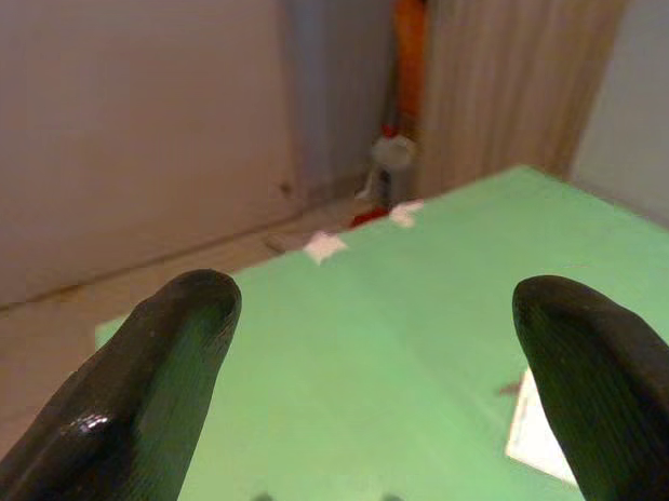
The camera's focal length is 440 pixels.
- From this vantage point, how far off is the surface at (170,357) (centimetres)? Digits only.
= 6.7
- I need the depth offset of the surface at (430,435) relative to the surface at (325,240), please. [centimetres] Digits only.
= -20.1
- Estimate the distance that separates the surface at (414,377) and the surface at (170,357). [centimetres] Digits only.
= 33.0
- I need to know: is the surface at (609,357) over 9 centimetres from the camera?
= No.
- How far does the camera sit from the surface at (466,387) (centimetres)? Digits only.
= 36.0
